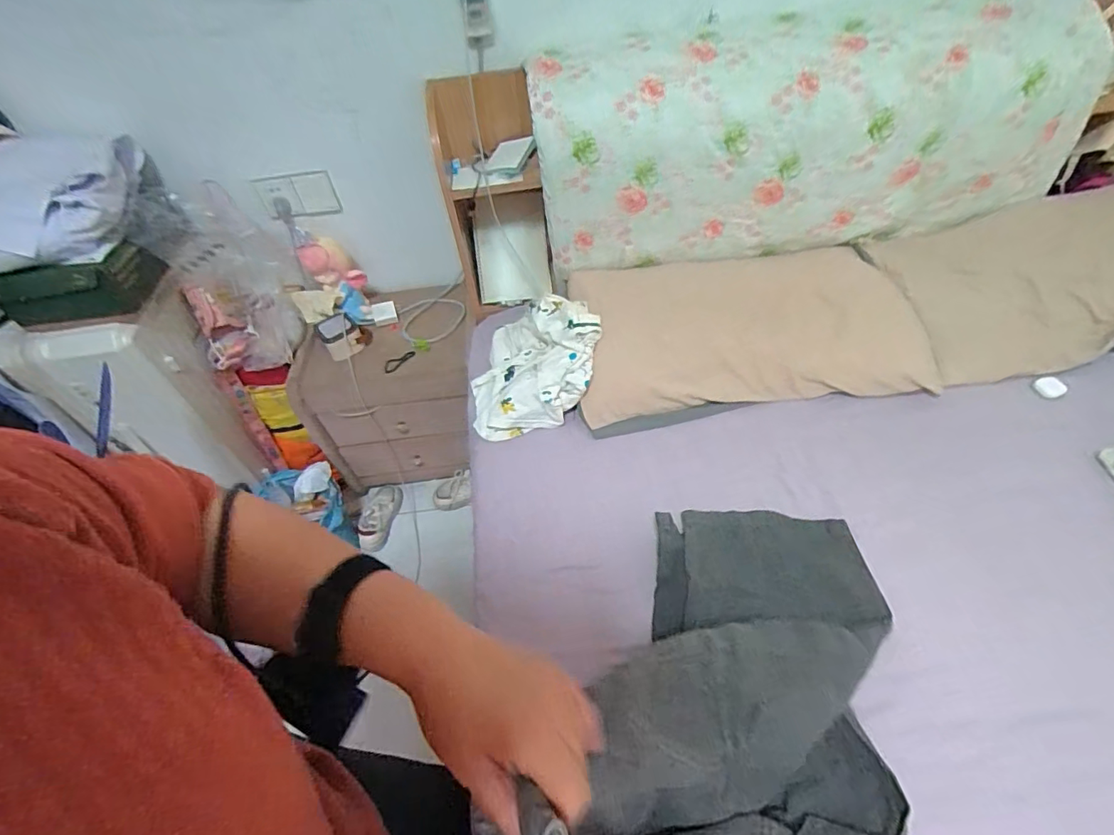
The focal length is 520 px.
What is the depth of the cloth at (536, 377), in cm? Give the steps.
Edges: (559, 295), (490, 441)
True size ~ 33.0 cm
Size in the image = sqrt((559 - 490)**2 + (441 - 295)**2) = 161 px
Depth = focal length * true size / size in the image = 520 * 33.0 / 161 = 106.6 cm
